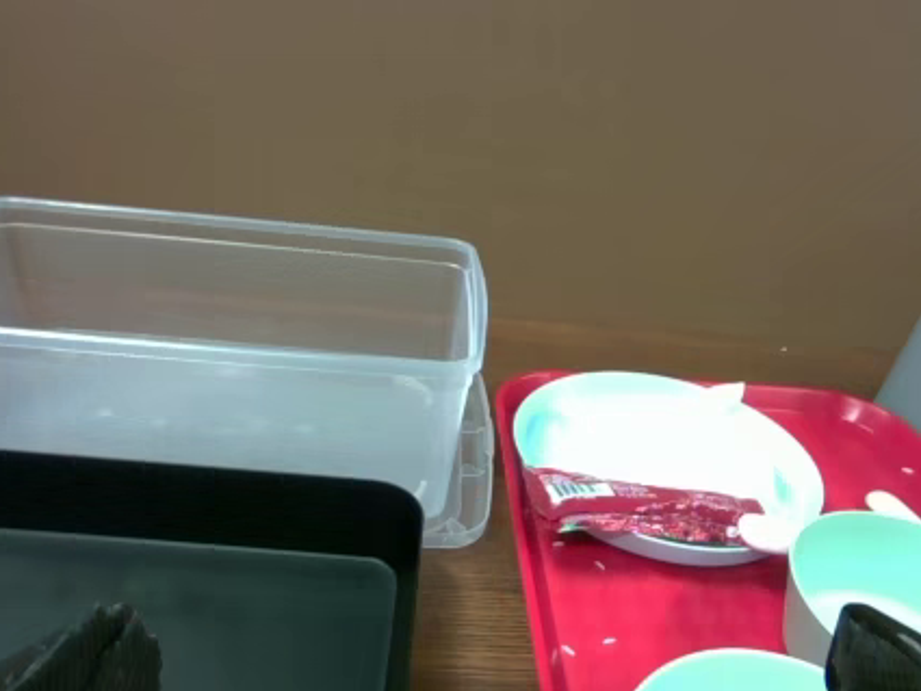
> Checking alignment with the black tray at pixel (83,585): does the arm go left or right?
For the black tray at pixel (83,585), it's left.
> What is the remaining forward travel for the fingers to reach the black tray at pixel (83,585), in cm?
Roughly 16.7 centimeters.
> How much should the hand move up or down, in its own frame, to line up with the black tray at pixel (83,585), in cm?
Move the gripper 14.0 centimeters down.
